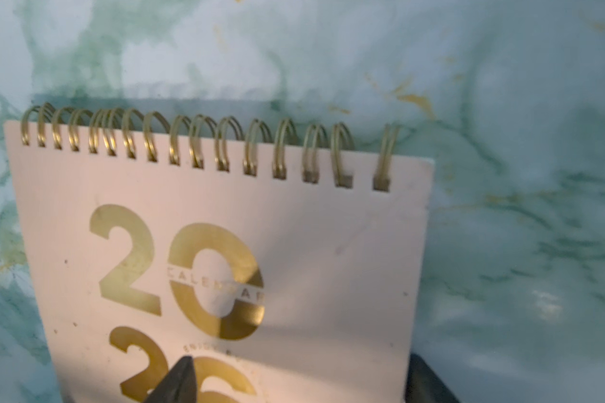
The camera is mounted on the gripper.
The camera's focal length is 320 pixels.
Query: Is the beige calendar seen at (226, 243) less than 0.71 inches away from the gripper tips or not?
[A] No
[B] Yes
Result: A
